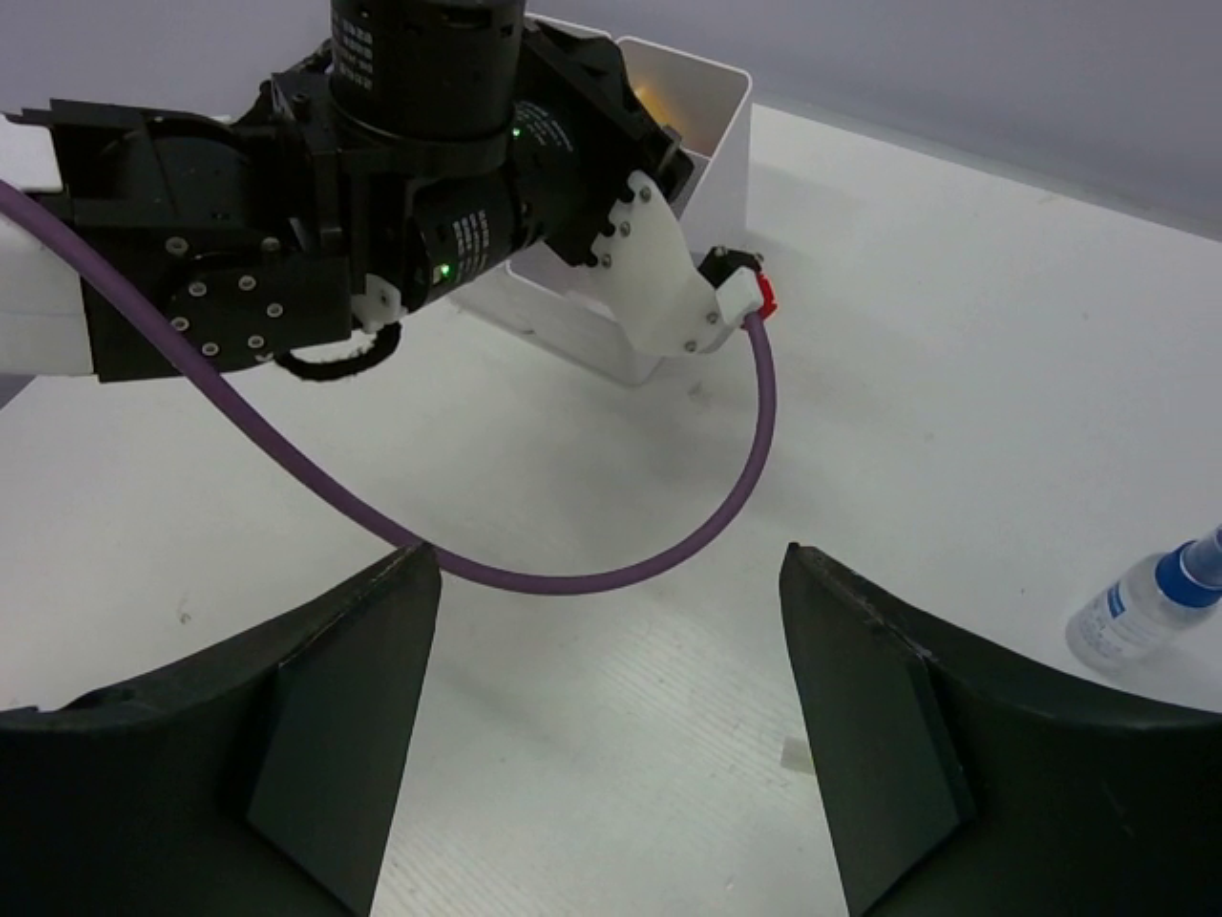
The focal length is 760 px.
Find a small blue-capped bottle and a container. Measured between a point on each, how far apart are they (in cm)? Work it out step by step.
Small blue-capped bottle: pixel (1144, 606), depth ~ 30.6 cm
Container: pixel (678, 107), depth ~ 47.2 cm
Difference across the image ~ 33.2 cm
Depth difference = 47.2 - 30.6 = 16.6 cm
Distance = sqrt(difference across the image**2 + depth difference**2) = sqrt(33.2**2 + 16.6**2) = 37.1 cm
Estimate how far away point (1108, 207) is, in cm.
50.8
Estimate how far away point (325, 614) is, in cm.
10.3
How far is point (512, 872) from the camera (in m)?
0.372
